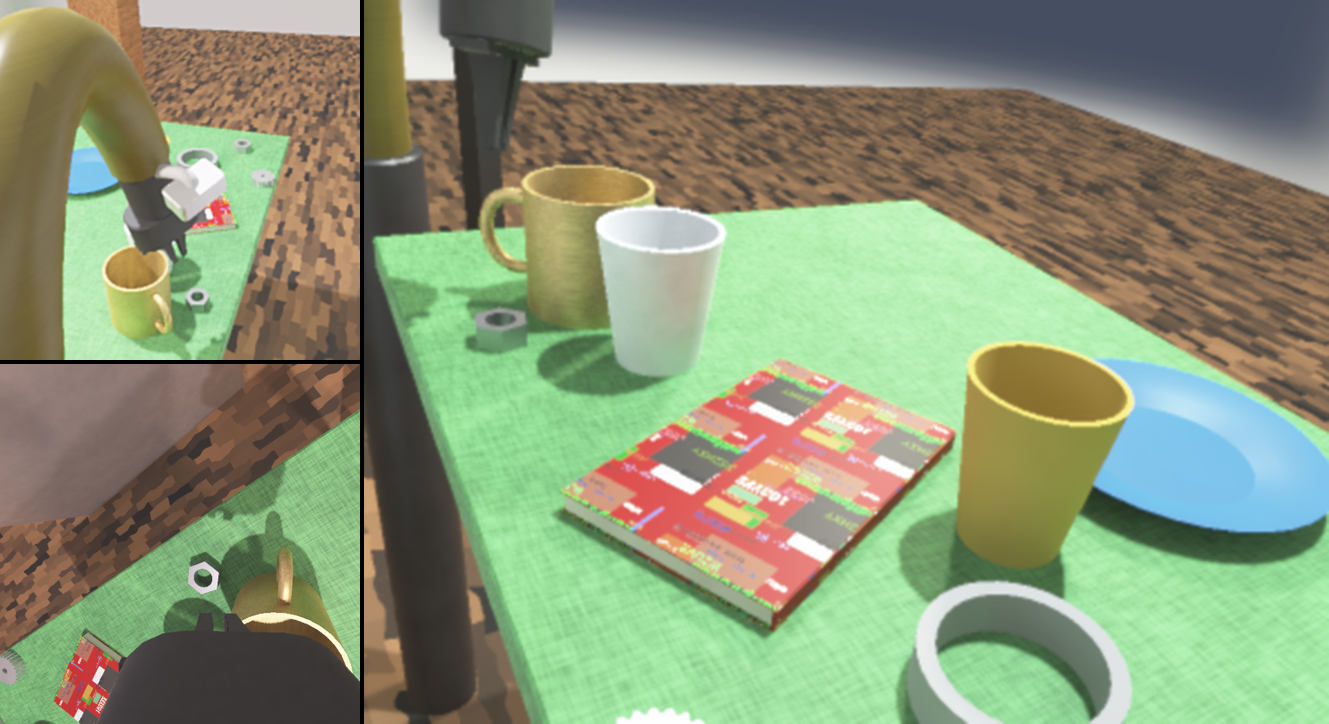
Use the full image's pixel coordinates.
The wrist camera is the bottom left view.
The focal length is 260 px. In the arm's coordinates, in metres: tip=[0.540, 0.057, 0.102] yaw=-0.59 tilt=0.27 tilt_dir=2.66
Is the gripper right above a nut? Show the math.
Nut: at (200, 583)
Going straight down, the gripper lands at: (239, 565)
Gap right in the picture ≈ -0.041 m
Gap up in the picture ≈ -0.020 m
Picture right, in the arm's axes = (cos(yaw), sin(yaw)) = (cos(-0.59), sin(-0.59)) = (0.831, -0.556)
Picture up, in the arm's axes = (-sin(yaw), cos(yaw)) = (0.556, 0.831)
Move = gap right · picture right + gap up · picture up = -0.041 · (0.831, -0.556) + (-0.020) · (0.556, 0.831) = (-0.045, 0.006) m
Target = tip + move = (0.540, 0.057) + (-0.045, 0.006) = (0.495, 0.063) m
Length of the move = √((-0.045)² + 0.006²) = 0.045 m
Lined up (within 0.02 m)? 0.045 ≥ 0.02, so no
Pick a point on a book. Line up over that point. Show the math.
Book: at (88, 679)
Going straight down, the gripper lands at: (239, 565)
Gap right in the picture ≈ -0.199 m
Gap up in the picture ≈ -0.179 m
Picture right, in the arm's axes = (cos(yaw), sin(yaw)) = (cos(-0.59), sin(-0.59)) = (0.831, -0.556)
Picture up, in the arm's axes = (-sin(yaw), cos(yaw)) = (0.556, 0.831)
Move = gap right · picture right + gap up · picture up = -0.199 · (0.831, -0.556) + (-0.179) · (0.556, 0.831) = (-0.265, -0.038) m
Target = tip + move = (0.540, 0.057) + (-0.265, -0.038) = (0.275, 0.019) m
Length of the move = √((-0.265)² + (-0.038)²) = 0.268 m
Lined up already (within 0.02 m)? 0.268 ≥ 0.02, so no
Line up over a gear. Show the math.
Gear: at (9, 668)
Going straight down, the gripper lands at: (239, 565)
Gap right in the picture ≈ -0.345 m
Gap up in the picture ≈ -0.191 m
Picture right, in the arm's axes = (cos(yaw), sin(yaw)) = (cos(-0.59), sin(-0.59)) = (0.831, -0.556)
Picture up, in the arm's axes = (-sin(yaw), cos(yaw)) = (0.556, 0.831)
Move = gap right · picture right + gap up · picture up = -0.345 · (0.831, -0.556) + (-0.191) · (0.556, 0.831) = (-0.393, 0.033) m
Target = tip + move = (0.540, 0.057) + (-0.393, 0.033) = (0.147, 0.090) m
Length of the move = √((-0.393)² + 0.033²) = 0.394 m
Lined up already (within 0.02 m)? 0.394 ≥ 0.02, so no
